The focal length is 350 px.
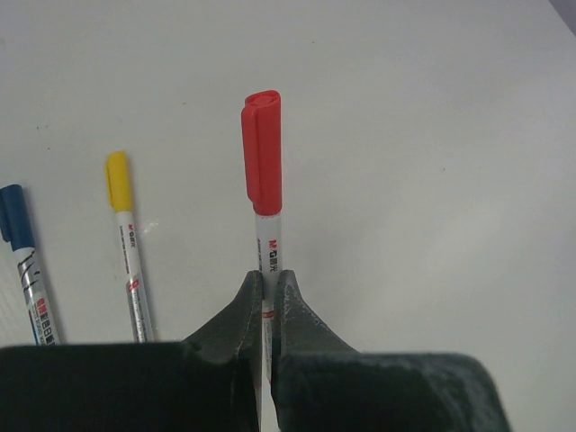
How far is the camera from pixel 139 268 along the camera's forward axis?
22.1 centimetres

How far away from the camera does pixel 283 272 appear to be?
0.457ft

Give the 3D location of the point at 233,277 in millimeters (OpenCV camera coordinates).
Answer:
(-40, 40, 237)

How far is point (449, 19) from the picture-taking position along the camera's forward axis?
0.376 metres

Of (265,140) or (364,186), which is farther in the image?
(364,186)

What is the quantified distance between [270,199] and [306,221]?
0.464ft

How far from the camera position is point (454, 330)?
270mm

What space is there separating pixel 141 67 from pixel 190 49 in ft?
0.138

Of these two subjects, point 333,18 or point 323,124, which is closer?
point 323,124

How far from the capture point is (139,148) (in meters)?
0.245

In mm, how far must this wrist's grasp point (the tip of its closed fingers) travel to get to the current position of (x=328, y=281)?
113

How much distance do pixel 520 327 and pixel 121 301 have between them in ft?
1.002

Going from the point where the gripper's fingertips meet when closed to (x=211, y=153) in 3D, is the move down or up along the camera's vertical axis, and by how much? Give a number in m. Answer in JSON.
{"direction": "up", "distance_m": 0.073}

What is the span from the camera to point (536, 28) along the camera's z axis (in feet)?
1.359

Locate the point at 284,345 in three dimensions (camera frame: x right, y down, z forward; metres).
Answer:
(-0.002, 0.027, 0.076)

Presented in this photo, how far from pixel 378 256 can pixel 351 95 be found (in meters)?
0.144

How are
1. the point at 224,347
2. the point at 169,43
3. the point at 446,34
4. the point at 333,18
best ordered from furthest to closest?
the point at 446,34
the point at 333,18
the point at 169,43
the point at 224,347

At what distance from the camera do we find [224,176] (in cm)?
25.6

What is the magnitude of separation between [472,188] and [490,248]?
0.056 m

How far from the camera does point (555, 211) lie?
0.335m

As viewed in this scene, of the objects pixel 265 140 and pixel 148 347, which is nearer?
pixel 148 347

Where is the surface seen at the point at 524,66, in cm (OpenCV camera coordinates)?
(26.0, -17.2, 38.8)

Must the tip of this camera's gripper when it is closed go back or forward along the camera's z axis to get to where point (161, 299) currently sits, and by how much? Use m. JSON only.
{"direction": "forward", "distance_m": 0.073}

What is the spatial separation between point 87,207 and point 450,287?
273 millimetres

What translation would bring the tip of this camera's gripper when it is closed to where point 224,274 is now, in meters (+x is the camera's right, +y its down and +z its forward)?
(-0.038, 0.012, 0.088)

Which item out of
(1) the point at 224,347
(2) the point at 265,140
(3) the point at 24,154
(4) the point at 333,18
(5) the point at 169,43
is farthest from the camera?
(4) the point at 333,18

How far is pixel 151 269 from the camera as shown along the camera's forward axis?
225 mm
